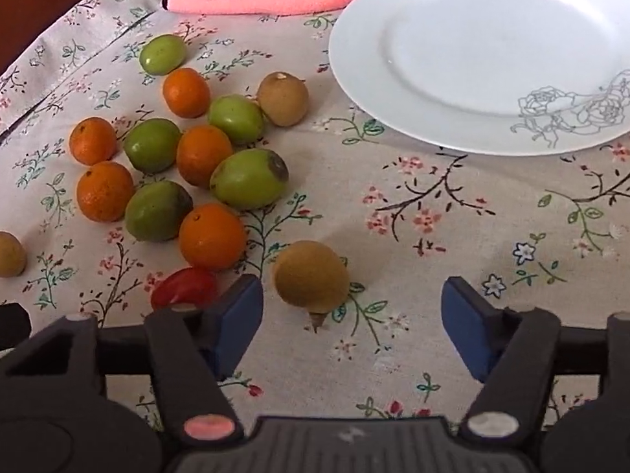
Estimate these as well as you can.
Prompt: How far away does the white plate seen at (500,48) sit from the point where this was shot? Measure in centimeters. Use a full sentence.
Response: The range from the camera to the white plate seen at (500,48) is 27.5 centimeters.

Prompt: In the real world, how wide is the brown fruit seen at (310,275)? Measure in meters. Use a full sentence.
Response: The true width of the brown fruit seen at (310,275) is 0.032 meters.

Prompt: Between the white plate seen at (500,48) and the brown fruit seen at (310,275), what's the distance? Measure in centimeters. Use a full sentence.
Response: The vector from the white plate seen at (500,48) to the brown fruit seen at (310,275) has a length of 18.3 centimeters.

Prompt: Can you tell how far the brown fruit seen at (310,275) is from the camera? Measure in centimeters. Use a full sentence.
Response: The z-distance from the camera to the brown fruit seen at (310,275) is 17.8 centimeters.

